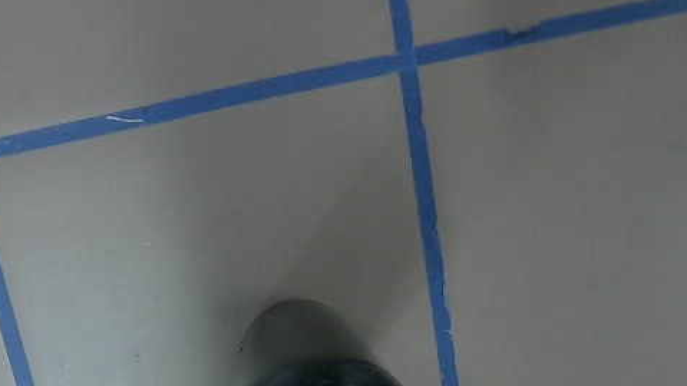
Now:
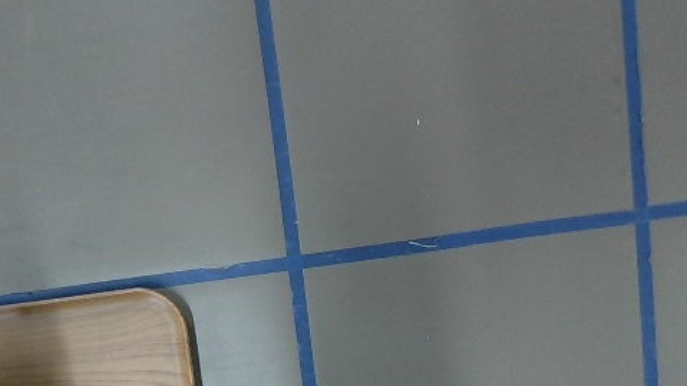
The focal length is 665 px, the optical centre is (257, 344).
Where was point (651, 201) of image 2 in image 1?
[418, 41]
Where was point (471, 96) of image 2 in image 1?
out of view
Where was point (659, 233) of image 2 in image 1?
[430, 82]
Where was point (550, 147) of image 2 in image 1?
out of view
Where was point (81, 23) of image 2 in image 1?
out of view
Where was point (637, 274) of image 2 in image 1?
[406, 141]
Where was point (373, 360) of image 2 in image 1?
[82, 277]
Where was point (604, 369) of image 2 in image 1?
[375, 267]
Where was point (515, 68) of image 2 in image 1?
out of view
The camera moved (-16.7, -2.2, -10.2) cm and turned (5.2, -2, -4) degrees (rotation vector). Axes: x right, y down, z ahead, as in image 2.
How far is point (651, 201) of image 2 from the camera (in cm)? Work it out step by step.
Same point in image 1: (418, 41)
Lens distortion: small
With the camera's turn undone = (418, 41) rotated by (-5.2, 2, 4) degrees = (455, 121)
Shift in x = 455 - 651 = -196 px
Pixels from centre = 455 - 257 = 198 px
Depth = (focal length × move right - pixels from centre × move ahead) / shift = (665 × (-16.7) - 198 × (-10.2)) / (-196) = (-11105.5 - (-2019.6)) / (-196) = -9085.9 / (-196) = 46.4 cm
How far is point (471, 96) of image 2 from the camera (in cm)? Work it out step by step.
Same point in image 1: out of view, so can't triangulate
Depth by eye ≈ 45.6 cm
